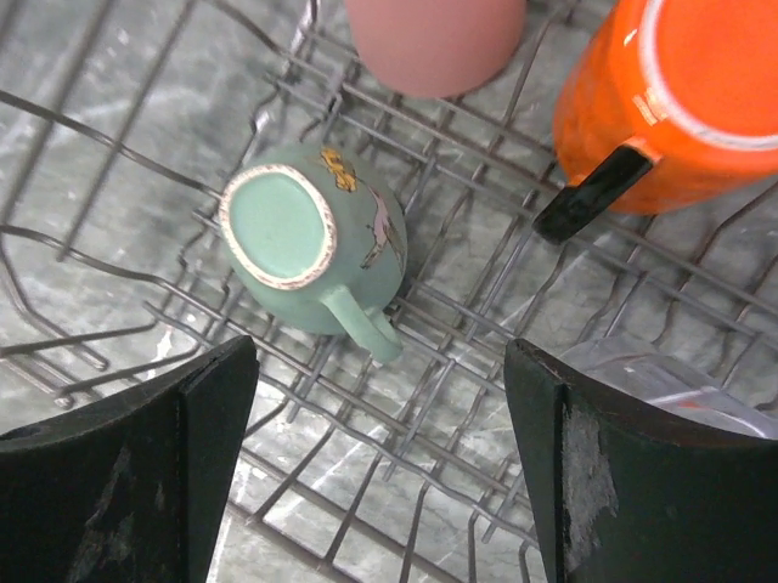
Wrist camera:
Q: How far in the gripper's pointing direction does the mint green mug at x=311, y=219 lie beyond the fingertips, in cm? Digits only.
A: 5
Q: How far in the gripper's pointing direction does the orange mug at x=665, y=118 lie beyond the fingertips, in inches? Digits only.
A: 2
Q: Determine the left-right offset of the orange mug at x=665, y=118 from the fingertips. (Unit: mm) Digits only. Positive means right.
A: +87
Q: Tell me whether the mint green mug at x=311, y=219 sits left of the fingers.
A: yes
